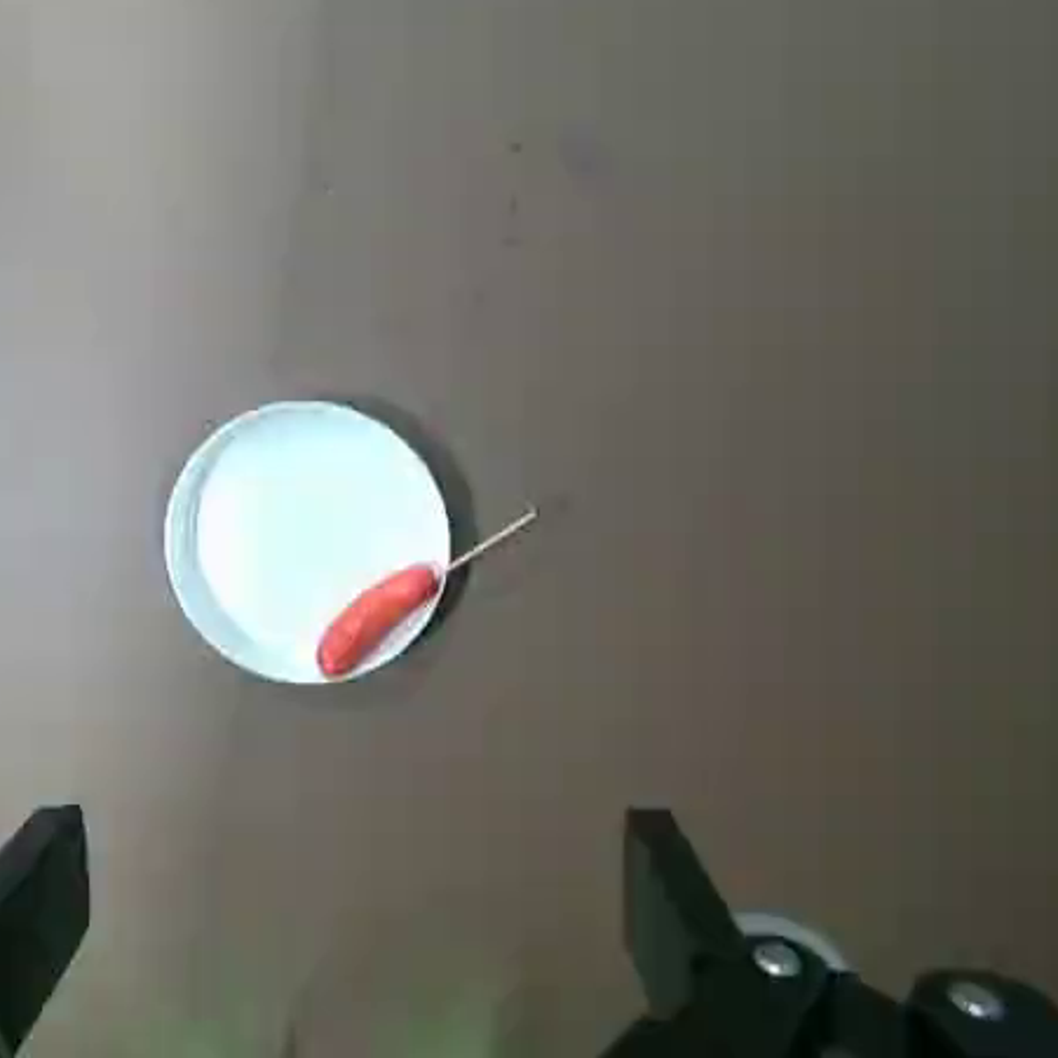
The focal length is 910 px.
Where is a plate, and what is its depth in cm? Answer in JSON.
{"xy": [306, 500], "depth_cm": 58.9}
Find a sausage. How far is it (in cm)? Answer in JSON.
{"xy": [404, 589], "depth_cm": 57.1}
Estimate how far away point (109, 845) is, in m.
0.634
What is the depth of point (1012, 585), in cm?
58.0
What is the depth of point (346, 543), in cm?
59.1
